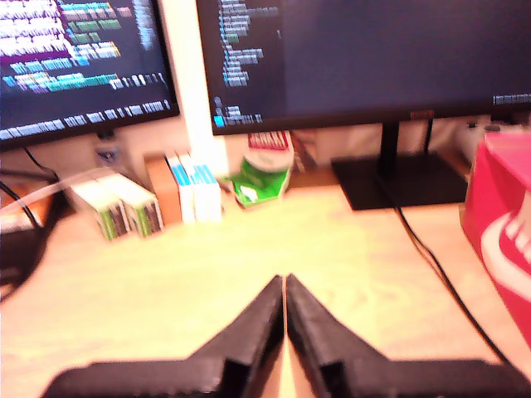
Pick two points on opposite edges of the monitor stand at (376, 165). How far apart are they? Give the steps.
Actual span ≈ 18.5 cm
Endpoints: (333, 169), (443, 161)
Span in pixels = √((443 - 333)² + (169 - 161)²) = 110 px
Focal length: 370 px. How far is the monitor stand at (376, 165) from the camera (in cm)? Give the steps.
Depth = focal length · actual span / span in pixels = 370 · 18.5 / 110 = 62.2 cm
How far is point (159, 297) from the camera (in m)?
0.392
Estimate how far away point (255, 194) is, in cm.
56.7
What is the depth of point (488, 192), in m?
0.396
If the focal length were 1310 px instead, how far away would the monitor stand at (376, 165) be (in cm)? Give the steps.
Depth = focal length · actual span / span in pixels = 1310 · 18.5 / 110 = 220.3 cm
